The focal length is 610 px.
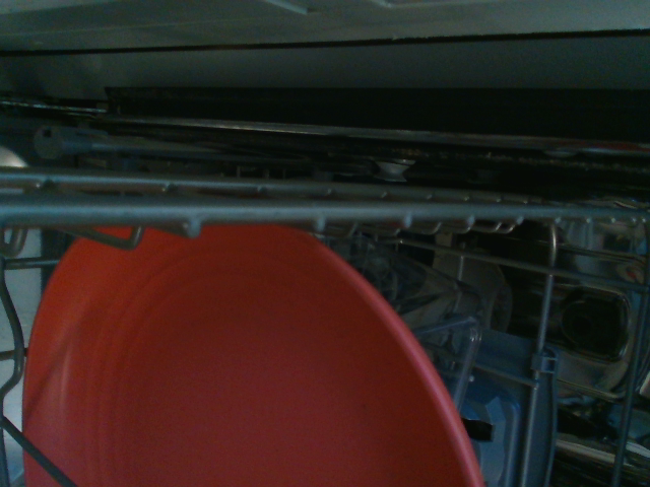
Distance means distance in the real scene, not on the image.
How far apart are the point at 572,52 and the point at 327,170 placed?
196 mm

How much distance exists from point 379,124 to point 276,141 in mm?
97

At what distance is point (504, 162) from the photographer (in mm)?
363

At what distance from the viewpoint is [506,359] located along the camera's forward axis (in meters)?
0.400

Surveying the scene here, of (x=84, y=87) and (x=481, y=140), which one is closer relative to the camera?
(x=481, y=140)

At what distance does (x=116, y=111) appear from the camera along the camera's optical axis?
563 mm

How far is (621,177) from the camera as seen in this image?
330 millimetres

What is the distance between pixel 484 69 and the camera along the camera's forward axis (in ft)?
1.101

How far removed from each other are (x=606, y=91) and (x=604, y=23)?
34 mm

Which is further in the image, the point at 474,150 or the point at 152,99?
the point at 152,99

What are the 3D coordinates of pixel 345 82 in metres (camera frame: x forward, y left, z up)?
(0.394, -0.012, 0.099)

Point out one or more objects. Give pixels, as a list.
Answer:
- plate [235,375]

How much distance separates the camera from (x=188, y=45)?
0.455 metres

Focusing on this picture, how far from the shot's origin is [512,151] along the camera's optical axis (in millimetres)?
354

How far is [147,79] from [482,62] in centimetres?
30.1

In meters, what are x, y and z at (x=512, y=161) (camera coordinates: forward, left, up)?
(0.361, -0.108, 0.044)

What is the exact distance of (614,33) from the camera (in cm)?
29.2

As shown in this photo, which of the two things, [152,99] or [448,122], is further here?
[152,99]
